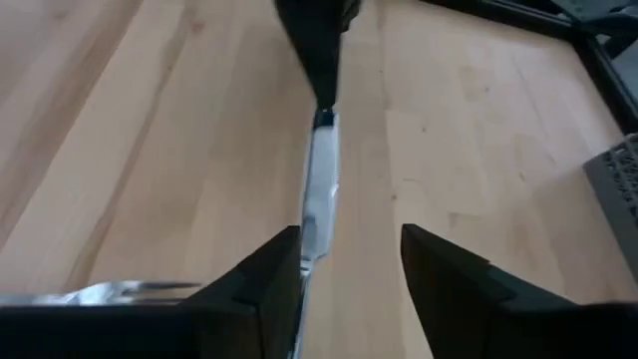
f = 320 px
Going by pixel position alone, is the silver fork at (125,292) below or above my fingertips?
Below

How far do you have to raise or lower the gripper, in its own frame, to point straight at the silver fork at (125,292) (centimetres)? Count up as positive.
-6.2

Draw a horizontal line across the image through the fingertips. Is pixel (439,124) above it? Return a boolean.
True

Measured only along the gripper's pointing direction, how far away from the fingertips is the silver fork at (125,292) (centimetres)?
4.5

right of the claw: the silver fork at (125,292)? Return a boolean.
False

